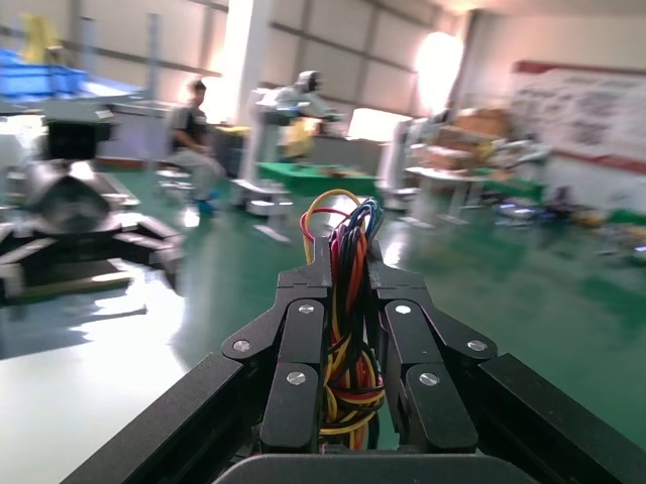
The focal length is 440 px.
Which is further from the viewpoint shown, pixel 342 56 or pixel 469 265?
pixel 342 56

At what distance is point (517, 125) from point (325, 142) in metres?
2.793

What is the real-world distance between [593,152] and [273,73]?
4.048 m

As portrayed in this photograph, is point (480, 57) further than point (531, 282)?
Yes

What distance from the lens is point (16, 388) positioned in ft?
2.967

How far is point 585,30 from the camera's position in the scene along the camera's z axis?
5400mm

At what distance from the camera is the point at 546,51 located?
18.850ft

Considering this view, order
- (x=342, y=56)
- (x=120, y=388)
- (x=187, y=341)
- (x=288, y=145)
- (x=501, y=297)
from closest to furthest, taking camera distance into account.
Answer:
(x=120, y=388), (x=187, y=341), (x=501, y=297), (x=288, y=145), (x=342, y=56)

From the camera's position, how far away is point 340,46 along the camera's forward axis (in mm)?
5658

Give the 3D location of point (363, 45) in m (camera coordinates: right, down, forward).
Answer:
(0.538, -2.593, 5.829)

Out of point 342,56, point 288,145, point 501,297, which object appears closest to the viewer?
point 501,297

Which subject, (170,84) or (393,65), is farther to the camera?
(393,65)

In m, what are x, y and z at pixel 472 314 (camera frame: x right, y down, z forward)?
(1.050, 0.506, 3.090)

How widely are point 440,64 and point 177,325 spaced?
18.742 ft

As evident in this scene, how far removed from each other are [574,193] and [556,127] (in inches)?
34.79

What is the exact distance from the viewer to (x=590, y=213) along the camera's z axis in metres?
5.573

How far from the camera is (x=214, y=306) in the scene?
266.3 centimetres

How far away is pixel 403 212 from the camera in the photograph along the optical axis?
5.580m

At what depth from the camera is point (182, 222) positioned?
13.082ft

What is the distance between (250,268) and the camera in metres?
3.270

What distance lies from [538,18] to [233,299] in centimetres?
558.6

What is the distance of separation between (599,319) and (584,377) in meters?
0.963

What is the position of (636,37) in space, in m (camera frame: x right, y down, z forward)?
(3.578, -2.336, 5.049)
